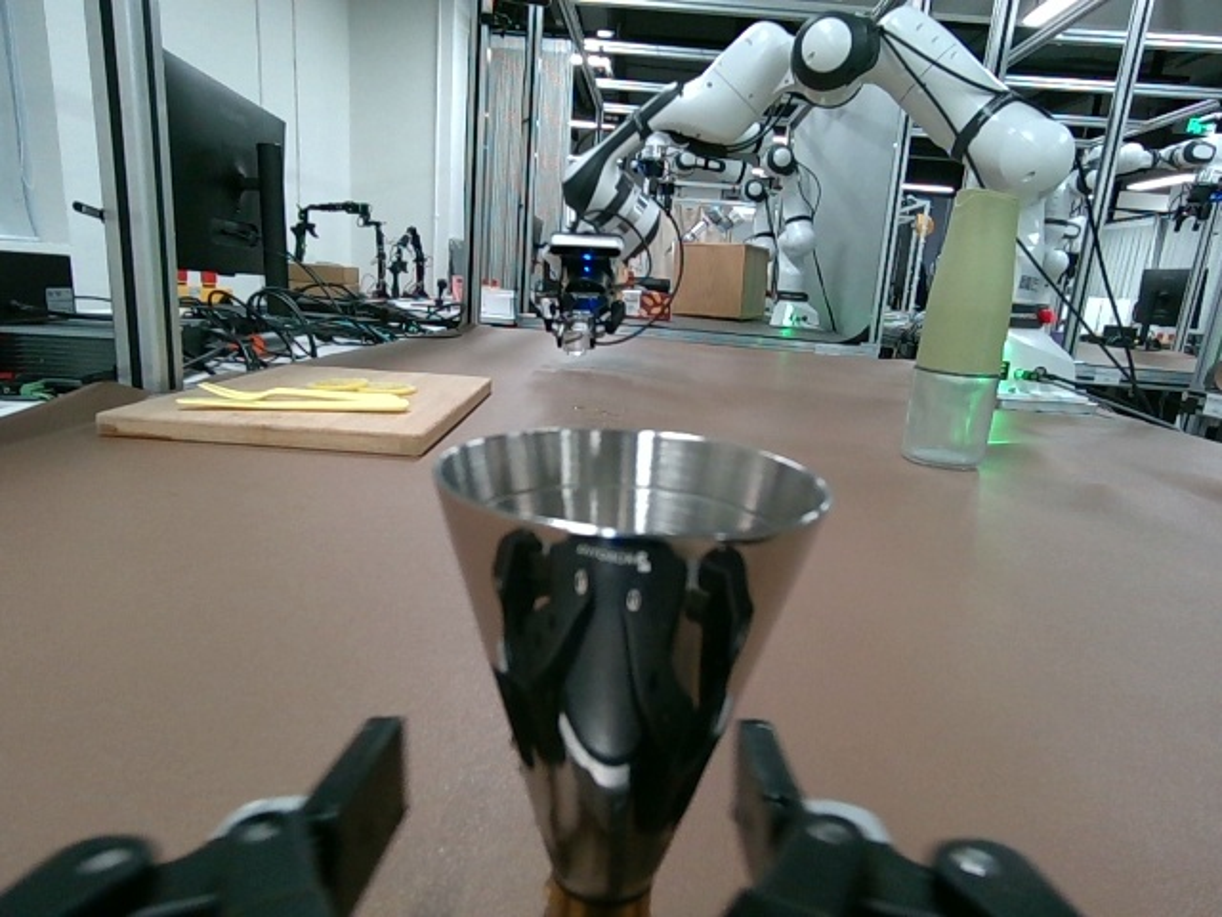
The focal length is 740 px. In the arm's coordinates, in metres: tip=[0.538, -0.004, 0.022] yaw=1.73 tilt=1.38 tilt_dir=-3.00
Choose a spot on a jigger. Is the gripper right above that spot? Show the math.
Jigger: at (631, 558)
Going straight down, the gripper lands at: (565, 884)
Offset right in the image: about 0.007 m
Offset up in the image: about -0.078 m (as if seen from straight overhead; perspective puts the point's pixel above the landing spot)
Image right, in the arm's axes = (cos(yaw), sin(yaw)) = (cos(1.73), sin(1.73)) = (-0.159, 0.987)
Image up, in the arm's axes = (-sin(yaw), cos(yaw)) = (-0.987, -0.159)
Move = offset right * image right + offset up * image up = 0.007 * (-0.159, 0.987) + (-0.078) * (-0.987, -0.159) = (0.076, 0.019) m
New position = tip + move = (0.538, -0.004) + (0.076, 0.019) = (0.614, 0.015) m
Length of the move = sqrt(0.076^2 + 0.019^2) = 0.078 m
Lined up (within 0.02 m)? 0.078 >= 0.02, so no
